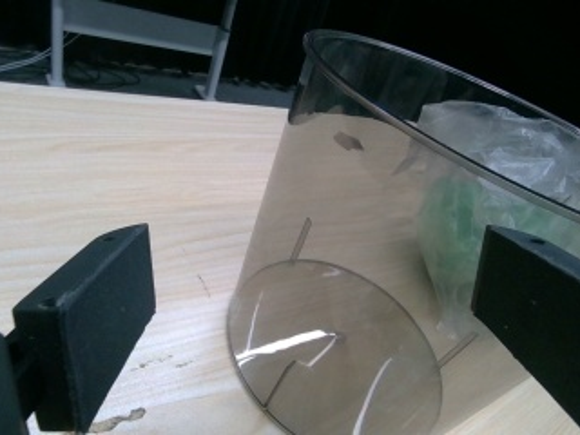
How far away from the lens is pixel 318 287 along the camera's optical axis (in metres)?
0.14

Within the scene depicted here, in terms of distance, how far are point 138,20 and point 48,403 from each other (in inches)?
80.35

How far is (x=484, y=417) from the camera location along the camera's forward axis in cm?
24.2

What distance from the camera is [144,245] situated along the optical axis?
8.9 centimetres

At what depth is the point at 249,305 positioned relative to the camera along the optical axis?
0.19 m

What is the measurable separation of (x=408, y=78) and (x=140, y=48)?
2343 mm

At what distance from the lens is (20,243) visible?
0.734 ft

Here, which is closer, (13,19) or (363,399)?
(363,399)

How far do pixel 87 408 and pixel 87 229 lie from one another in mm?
209

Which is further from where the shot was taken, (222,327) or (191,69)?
(191,69)

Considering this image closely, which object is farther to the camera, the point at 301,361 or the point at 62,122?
the point at 62,122

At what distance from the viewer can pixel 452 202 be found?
10.5 cm

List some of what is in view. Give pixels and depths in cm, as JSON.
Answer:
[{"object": "container wall", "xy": [367, 225], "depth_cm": 12.3}]

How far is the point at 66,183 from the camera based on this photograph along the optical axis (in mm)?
276

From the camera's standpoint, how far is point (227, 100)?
90.83 inches

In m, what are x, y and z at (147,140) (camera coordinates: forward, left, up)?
(0.360, 0.132, 0.071)

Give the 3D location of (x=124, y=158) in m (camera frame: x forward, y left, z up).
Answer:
(0.325, 0.139, 0.049)

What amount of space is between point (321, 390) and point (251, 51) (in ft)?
8.45
